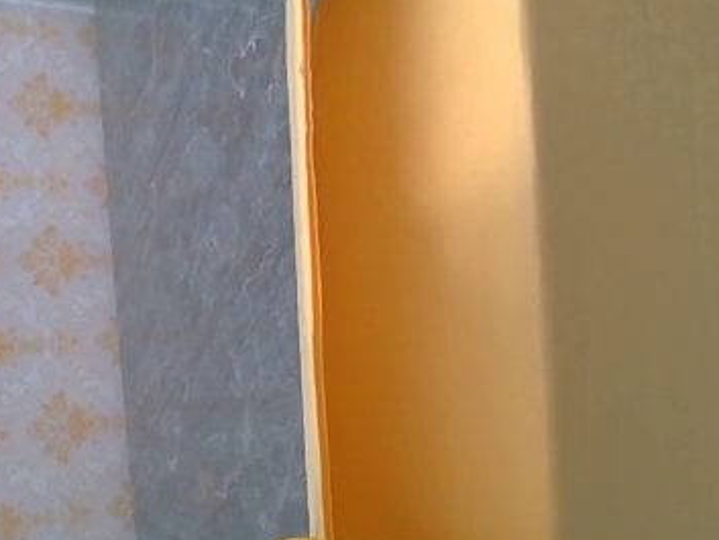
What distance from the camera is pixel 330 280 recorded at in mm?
109

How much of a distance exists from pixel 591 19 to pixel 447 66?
0.056 ft

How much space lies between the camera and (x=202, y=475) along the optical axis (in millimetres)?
462

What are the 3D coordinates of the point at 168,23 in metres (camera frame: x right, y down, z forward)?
(-0.119, -0.153, 0.491)

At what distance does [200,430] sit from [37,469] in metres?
0.254

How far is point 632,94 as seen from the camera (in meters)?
0.094

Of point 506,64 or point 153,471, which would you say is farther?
point 153,471

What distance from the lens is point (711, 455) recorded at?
0.099 meters

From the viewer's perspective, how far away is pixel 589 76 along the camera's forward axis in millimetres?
91

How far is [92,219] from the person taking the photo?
701 mm

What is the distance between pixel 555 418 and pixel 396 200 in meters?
0.033

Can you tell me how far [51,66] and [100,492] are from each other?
1.240ft

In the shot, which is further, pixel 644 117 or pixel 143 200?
pixel 143 200

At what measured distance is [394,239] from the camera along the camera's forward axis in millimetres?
101

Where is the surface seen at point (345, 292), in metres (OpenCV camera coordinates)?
(-0.002, 0.003, 0.107)

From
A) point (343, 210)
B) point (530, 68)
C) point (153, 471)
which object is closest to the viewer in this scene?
point (530, 68)

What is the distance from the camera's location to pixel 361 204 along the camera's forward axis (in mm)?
105

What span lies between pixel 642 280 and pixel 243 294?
0.320 m

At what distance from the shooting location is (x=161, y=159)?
0.511m

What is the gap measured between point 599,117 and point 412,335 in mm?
34

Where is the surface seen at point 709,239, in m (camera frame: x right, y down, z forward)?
(0.044, -0.004, 0.100)

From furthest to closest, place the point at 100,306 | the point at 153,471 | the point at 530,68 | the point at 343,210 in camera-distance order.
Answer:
the point at 100,306
the point at 153,471
the point at 343,210
the point at 530,68

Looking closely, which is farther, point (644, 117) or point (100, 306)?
point (100, 306)
